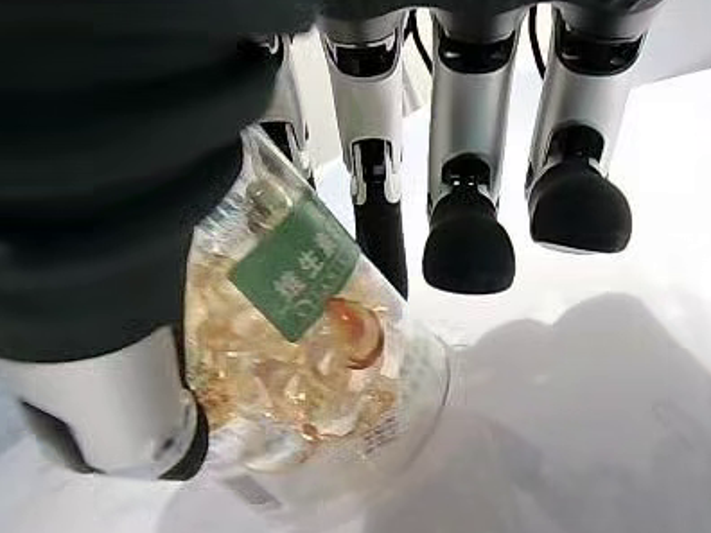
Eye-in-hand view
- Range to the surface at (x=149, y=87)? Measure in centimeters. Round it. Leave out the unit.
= 4
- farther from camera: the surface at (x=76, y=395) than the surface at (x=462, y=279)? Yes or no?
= No
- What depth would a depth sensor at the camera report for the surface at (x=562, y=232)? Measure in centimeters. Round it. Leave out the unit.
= 9
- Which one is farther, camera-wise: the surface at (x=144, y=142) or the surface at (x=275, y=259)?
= surface at (x=275, y=259)
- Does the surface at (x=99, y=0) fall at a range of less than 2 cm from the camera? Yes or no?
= No
